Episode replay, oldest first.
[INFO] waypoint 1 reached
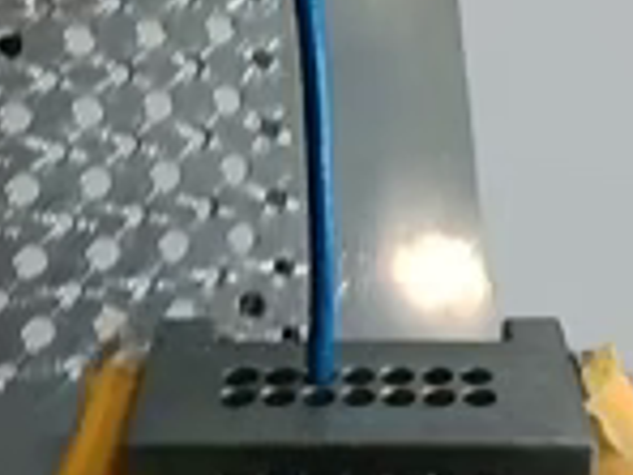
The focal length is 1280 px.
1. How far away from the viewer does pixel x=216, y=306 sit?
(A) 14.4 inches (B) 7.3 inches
(A) 14.4 inches
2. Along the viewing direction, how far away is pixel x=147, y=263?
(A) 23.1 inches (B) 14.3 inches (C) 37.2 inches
(B) 14.3 inches
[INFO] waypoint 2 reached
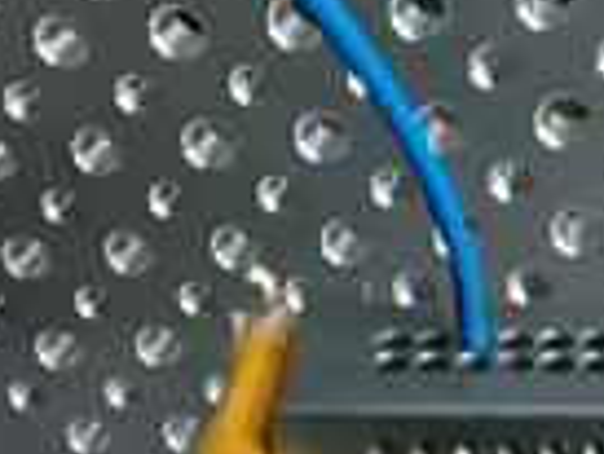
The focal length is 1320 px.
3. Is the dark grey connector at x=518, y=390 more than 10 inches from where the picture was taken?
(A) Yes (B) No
(B) No
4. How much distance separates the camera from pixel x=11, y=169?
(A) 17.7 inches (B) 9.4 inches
(B) 9.4 inches
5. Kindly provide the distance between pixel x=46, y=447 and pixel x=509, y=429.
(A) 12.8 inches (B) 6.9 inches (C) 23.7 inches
(B) 6.9 inches
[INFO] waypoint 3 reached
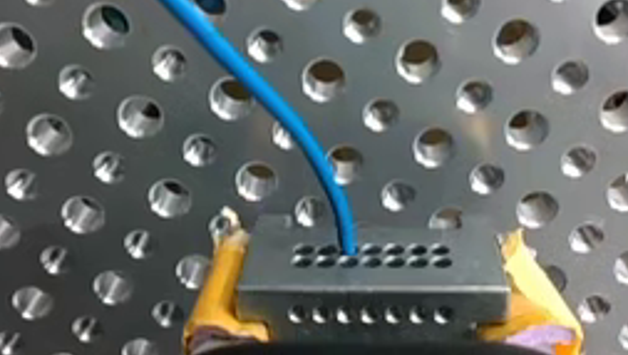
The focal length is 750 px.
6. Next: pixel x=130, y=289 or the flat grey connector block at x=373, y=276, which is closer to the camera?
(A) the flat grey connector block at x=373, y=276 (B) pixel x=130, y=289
(A) the flat grey connector block at x=373, y=276
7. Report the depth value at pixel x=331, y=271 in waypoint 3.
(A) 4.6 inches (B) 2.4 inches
(A) 4.6 inches
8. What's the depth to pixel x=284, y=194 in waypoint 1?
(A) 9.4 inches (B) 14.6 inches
(B) 14.6 inches
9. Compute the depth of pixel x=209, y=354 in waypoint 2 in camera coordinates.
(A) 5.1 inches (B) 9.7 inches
(B) 9.7 inches
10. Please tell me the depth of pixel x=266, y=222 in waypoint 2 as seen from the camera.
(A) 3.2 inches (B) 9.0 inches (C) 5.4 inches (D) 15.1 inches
(B) 9.0 inches
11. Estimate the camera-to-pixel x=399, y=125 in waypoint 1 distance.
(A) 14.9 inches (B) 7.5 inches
(A) 14.9 inches
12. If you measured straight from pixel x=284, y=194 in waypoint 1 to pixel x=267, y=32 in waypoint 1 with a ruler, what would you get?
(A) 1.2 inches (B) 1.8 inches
(B) 1.8 inches
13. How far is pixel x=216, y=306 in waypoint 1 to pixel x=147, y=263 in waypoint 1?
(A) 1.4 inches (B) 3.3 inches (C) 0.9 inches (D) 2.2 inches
(C) 0.9 inches
